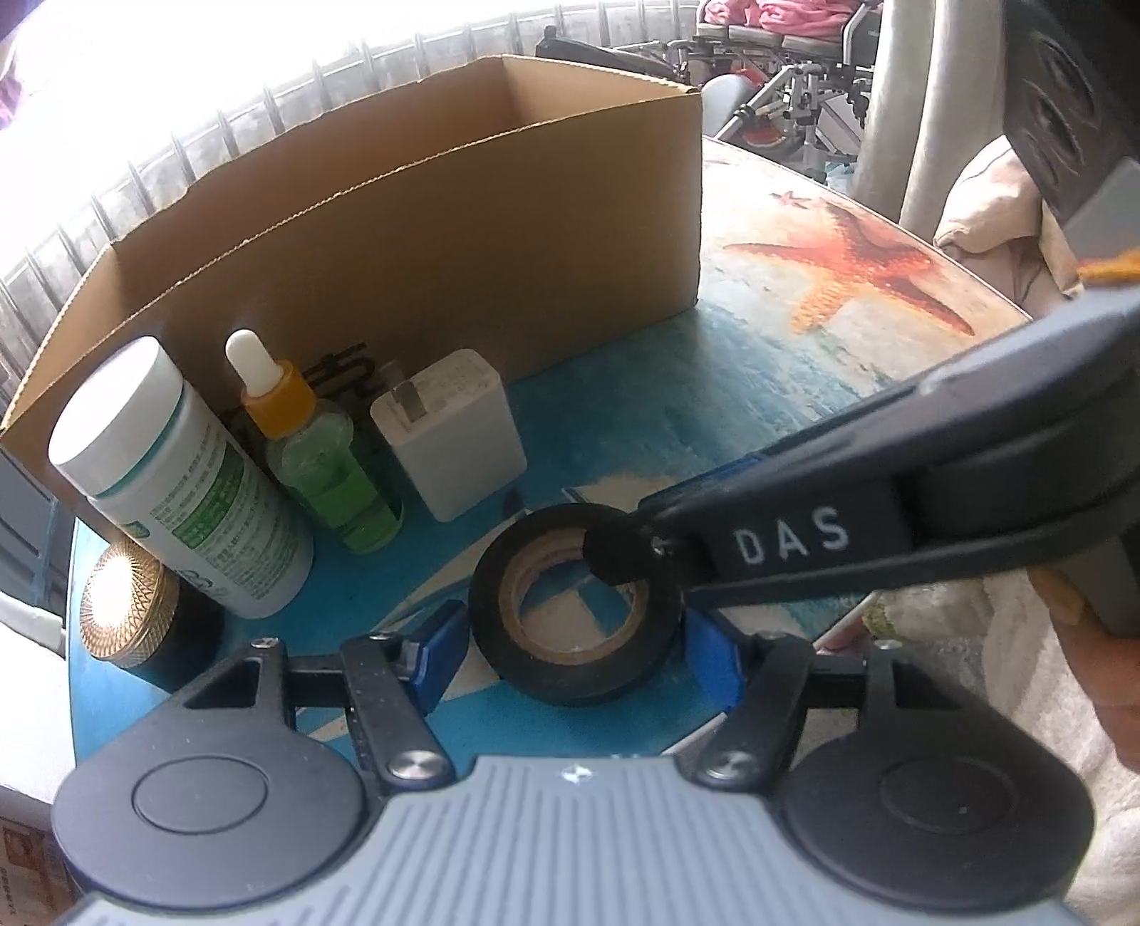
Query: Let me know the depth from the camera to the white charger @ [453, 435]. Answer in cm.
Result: 17.2 centimetres.
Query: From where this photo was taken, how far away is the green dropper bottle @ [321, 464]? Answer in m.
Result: 0.153 metres.
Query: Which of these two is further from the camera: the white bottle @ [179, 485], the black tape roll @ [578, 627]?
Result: The black tape roll.
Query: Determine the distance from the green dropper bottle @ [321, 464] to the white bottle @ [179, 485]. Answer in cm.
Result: 4.7 centimetres.
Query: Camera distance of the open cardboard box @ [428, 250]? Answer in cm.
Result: 16.7 centimetres.
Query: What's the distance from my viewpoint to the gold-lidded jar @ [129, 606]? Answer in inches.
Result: 5.0 inches.
